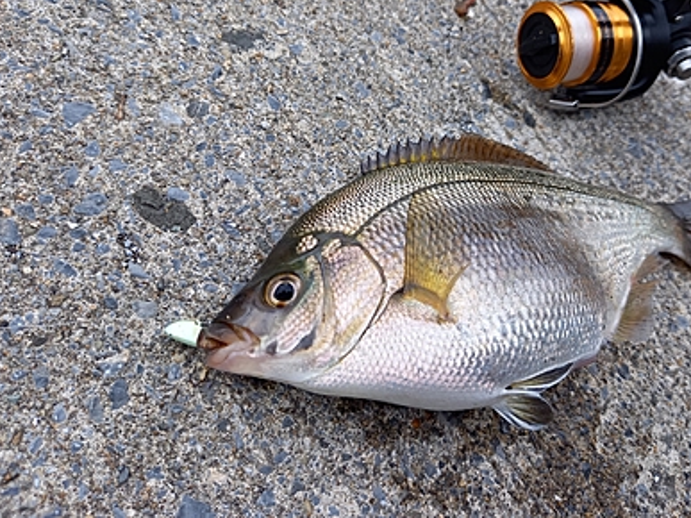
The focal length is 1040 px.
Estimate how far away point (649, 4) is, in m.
0.49
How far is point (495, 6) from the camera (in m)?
0.55
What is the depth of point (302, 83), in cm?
47.6
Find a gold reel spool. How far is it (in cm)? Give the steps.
Location: (574, 43)
Edge pixels: (518, 49), (632, 36)
Span in pixels = sqrt((632 - 518)^2 + (49 - 36)^2) = 115 px
True span: about 5.3 cm
Depth = focal length * true span / span in pixels = 1040 * 5.3 / 115 = 47.9 cm
